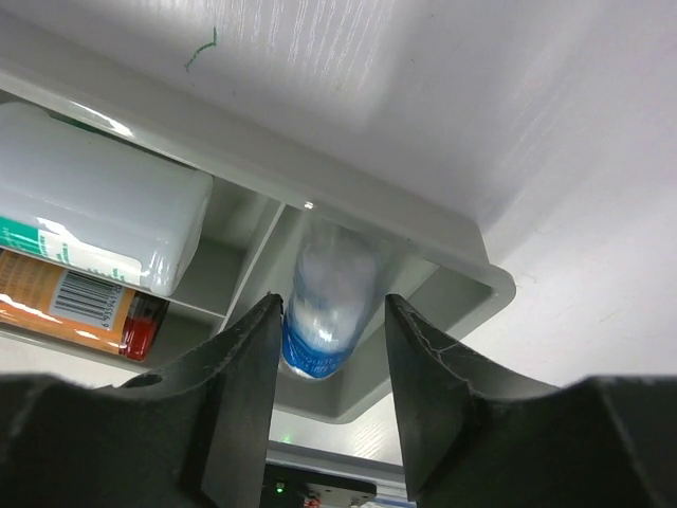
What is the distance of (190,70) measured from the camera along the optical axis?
0.129 metres

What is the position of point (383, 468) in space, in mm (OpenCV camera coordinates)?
(44, 208, 401)

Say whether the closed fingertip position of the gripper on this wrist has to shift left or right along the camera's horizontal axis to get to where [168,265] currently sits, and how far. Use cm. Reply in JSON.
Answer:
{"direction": "left", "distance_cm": 5.2}

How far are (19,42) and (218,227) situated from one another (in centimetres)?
8.6

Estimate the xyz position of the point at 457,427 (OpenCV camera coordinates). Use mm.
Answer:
(19, 27, 65)

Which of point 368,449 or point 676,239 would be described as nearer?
point 676,239

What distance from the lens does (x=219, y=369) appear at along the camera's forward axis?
0.265 ft

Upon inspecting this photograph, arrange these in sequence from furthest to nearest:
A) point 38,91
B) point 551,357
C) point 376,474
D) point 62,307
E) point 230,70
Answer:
point 376,474 > point 551,357 > point 62,307 > point 230,70 > point 38,91

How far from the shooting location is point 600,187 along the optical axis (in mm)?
151

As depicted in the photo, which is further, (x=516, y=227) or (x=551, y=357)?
(x=551, y=357)

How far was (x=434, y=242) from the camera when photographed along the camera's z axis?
5.19 inches

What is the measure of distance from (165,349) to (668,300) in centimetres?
24.5

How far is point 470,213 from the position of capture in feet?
0.535

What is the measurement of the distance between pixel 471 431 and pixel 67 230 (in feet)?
0.399

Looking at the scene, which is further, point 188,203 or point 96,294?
point 96,294

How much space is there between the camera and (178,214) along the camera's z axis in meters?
0.128

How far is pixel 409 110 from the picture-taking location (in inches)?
5.29

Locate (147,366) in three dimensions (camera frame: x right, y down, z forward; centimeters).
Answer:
(-9.4, 5.5, 20.2)

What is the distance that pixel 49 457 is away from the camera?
35mm

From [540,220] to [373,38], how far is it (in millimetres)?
96

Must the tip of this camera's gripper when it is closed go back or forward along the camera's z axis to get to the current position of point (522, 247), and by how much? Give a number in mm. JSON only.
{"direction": "forward", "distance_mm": 25}

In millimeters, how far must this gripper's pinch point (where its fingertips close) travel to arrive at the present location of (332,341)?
16

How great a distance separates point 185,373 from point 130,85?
96 mm

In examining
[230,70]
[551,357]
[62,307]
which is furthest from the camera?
[551,357]

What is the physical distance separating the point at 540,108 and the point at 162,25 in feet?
0.388

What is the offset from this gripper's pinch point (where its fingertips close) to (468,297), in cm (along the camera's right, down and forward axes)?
(5.1, -0.1, 0.6)

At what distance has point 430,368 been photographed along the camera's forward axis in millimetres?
84
